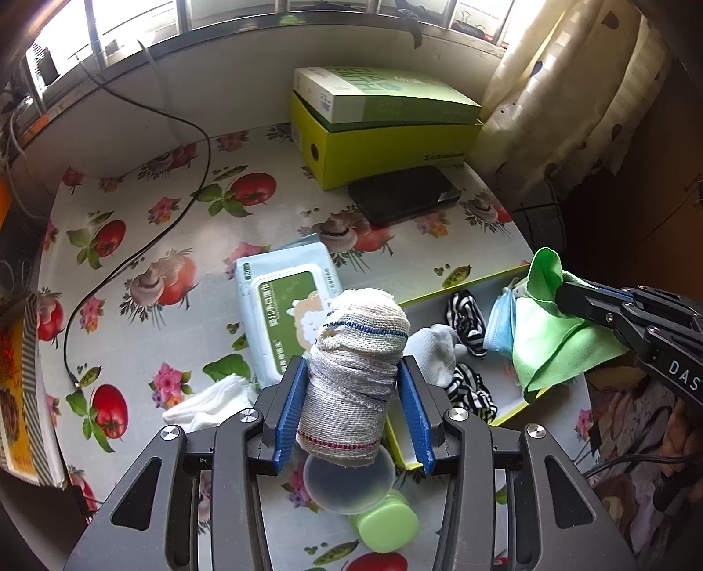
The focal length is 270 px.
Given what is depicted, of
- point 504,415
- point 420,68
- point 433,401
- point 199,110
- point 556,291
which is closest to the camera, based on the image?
point 433,401

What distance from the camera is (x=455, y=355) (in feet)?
0.83

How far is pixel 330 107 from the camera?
240 mm

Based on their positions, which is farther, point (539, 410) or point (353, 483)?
point (539, 410)

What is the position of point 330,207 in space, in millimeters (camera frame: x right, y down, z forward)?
(-25, -115, 343)

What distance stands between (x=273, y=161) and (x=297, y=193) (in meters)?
0.09

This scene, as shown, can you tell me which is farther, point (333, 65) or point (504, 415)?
point (333, 65)

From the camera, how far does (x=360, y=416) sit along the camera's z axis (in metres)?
0.10

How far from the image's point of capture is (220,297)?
27.6 cm

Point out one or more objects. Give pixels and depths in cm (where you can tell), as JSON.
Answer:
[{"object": "rolled beige bandage", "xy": [356, 352], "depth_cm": 10.7}, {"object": "cable", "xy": [155, 240]}, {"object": "striped sock", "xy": [465, 316], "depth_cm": 27.0}, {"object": "white sock", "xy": [434, 347], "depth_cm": 22.5}, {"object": "green cap", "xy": [386, 522], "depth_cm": 15.8}, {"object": "clear lid", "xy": [347, 483]}]

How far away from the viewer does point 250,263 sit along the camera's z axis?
234 millimetres

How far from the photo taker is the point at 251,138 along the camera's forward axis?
387mm

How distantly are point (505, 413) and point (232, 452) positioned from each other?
0.29m

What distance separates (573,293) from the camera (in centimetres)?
11.2

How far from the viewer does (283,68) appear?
29.6 cm

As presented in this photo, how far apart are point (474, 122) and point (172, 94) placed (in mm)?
470

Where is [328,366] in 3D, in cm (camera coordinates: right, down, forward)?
(-0.8, 2.9, 10.6)

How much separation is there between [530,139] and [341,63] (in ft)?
1.19
